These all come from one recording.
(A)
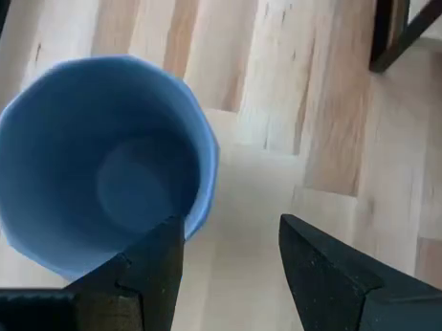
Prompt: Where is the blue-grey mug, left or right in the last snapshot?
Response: Left.

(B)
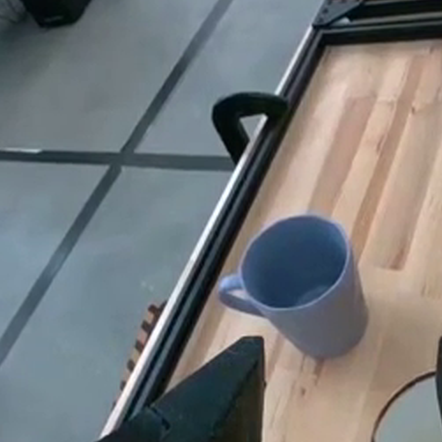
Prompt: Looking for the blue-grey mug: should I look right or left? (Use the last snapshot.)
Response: Right.

